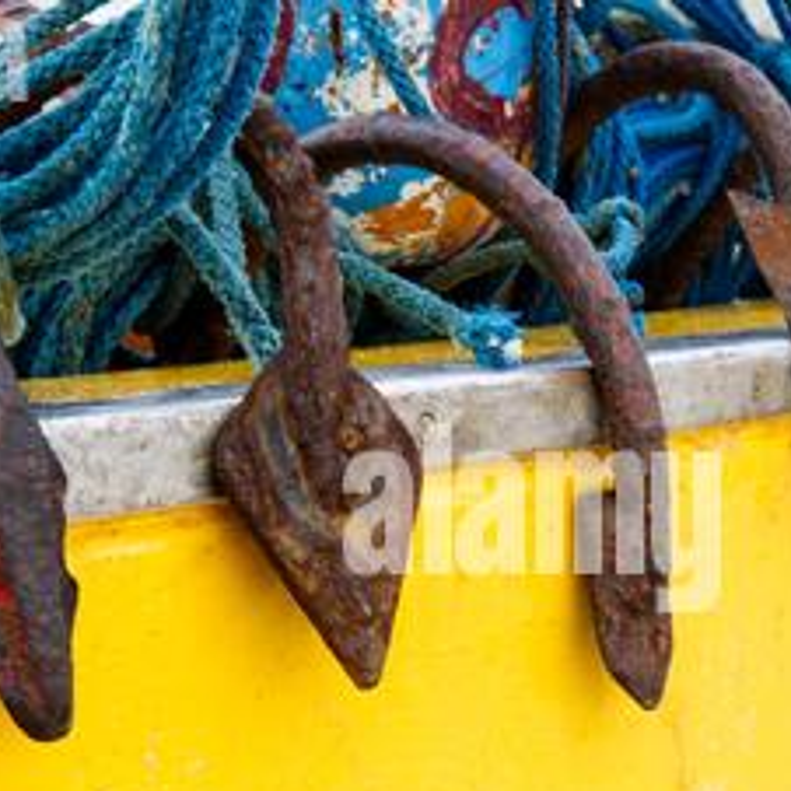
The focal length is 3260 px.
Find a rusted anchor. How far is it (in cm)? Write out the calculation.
Position in the image: (607, 355)
Edge pixels: (446, 124), (663, 698)
Size in pixels = sqrt((663 - 446)^2 + (698 - 124)^2) = 614 px
Physical size ≈ 25.0 cm
Distance from the camera = focal length * physical size / size in pixels = 3260 * 25.0 / 614 = 132.7 cm
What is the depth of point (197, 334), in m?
1.524
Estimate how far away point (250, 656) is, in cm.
124.3
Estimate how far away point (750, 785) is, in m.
1.480
